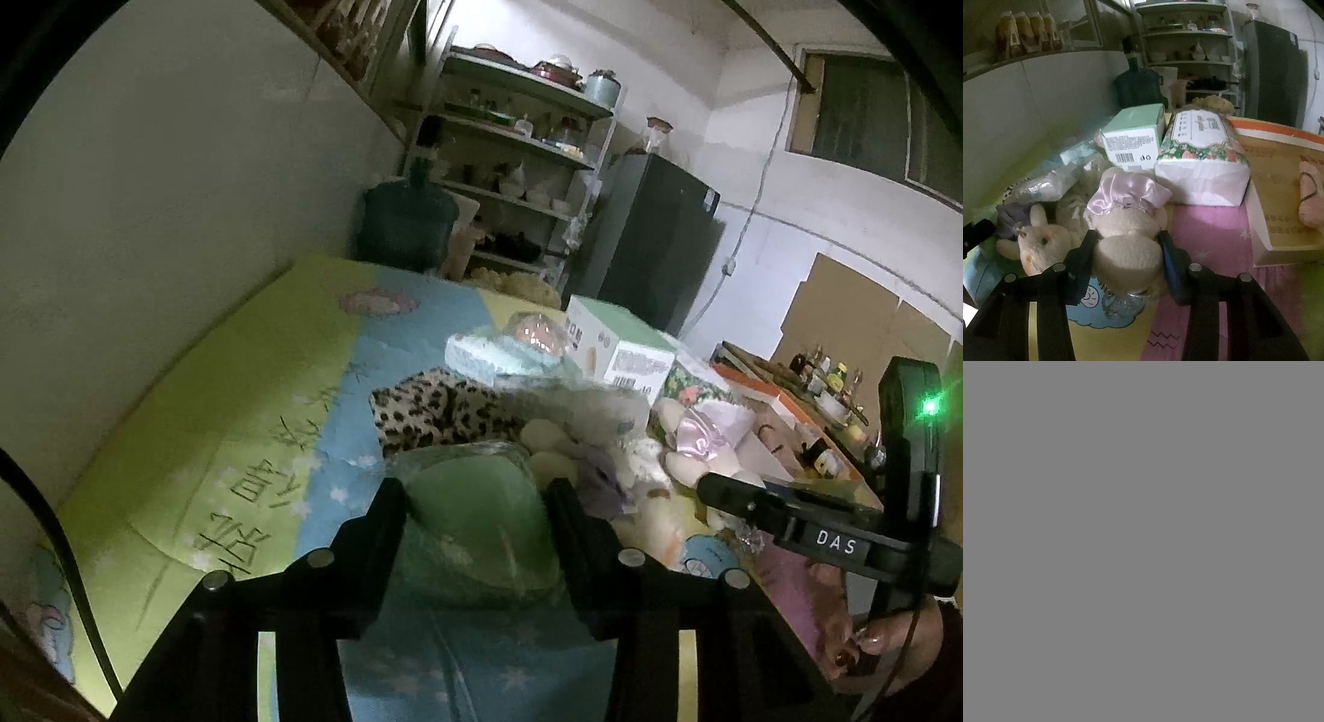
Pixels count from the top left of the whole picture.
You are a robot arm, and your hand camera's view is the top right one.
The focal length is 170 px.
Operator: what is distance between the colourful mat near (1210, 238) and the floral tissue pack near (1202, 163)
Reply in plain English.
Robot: A straight line from the colourful mat near (1210, 238) to the floral tissue pack near (1202, 163) would be 2.5 in long.
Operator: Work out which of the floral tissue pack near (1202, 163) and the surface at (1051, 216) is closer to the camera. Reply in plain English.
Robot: Between the floral tissue pack near (1202, 163) and the surface at (1051, 216), the lens is nearest to the floral tissue pack near (1202, 163).
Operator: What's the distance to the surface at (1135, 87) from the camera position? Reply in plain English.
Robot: In camera coordinates, the surface at (1135, 87) has a depth of 33.9 in.
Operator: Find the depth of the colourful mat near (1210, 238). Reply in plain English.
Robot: The z-distance from the camera to the colourful mat near (1210, 238) is 5.3 in.
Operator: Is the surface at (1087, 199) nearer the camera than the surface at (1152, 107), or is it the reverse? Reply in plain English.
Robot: In this photo, of the surface at (1087, 199) and the surface at (1152, 107), the one closer to the camera is the surface at (1087, 199).
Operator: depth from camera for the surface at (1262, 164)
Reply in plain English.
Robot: Judging by eye, the surface at (1262, 164) is 7.7 in from the camera.
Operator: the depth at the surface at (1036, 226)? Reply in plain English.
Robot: From the lens, the surface at (1036, 226) is about 4.9 in away.
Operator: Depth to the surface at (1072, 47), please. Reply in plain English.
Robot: The surface at (1072, 47) appears at a camera distance of 19.8 in.
